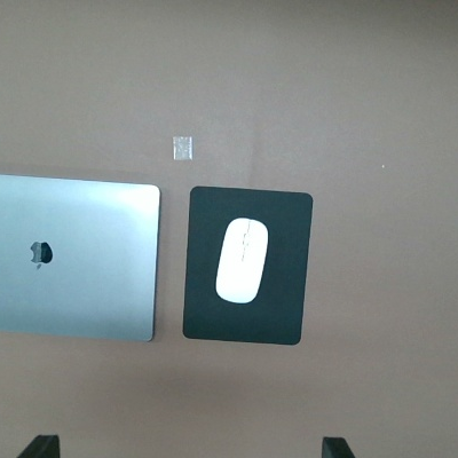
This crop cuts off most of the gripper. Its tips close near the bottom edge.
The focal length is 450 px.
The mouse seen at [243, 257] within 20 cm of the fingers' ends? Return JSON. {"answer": false}
